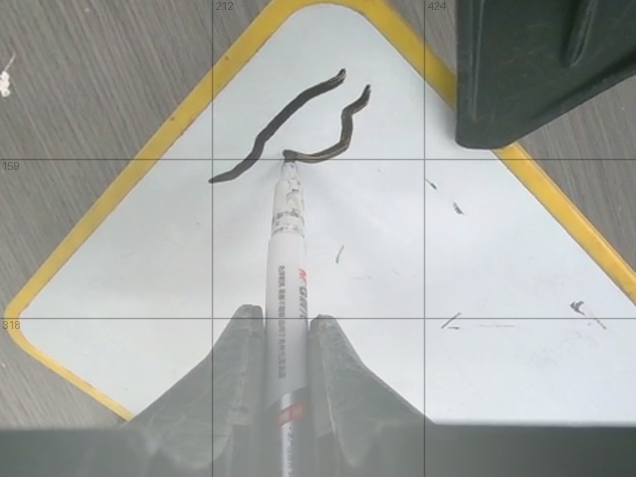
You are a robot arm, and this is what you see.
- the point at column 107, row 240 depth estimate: 211 millimeters.
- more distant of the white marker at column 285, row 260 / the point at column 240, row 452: The white marker at column 285, row 260.
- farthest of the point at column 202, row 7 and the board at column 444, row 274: The point at column 202, row 7.
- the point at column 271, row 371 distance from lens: 123 millimeters.
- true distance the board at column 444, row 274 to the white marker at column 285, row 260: 65 millimeters.
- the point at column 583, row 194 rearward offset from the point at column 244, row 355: 305 millimeters.
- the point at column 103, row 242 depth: 212 millimeters.
